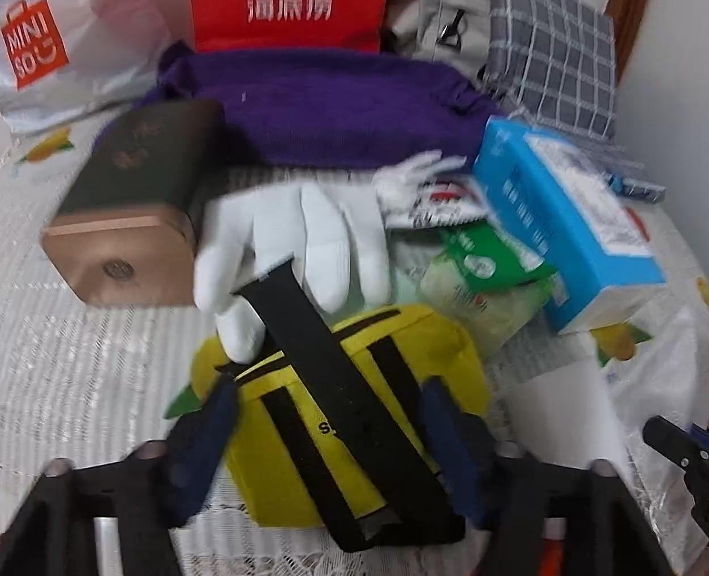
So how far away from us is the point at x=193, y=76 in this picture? 311 millimeters
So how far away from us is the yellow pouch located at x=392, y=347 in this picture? 137 millimeters
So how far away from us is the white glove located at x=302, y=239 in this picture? 165 millimeters
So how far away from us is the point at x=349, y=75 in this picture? 355 millimeters
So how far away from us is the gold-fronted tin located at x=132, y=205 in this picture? 124 millimeters
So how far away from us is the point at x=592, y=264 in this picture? 154 millimeters
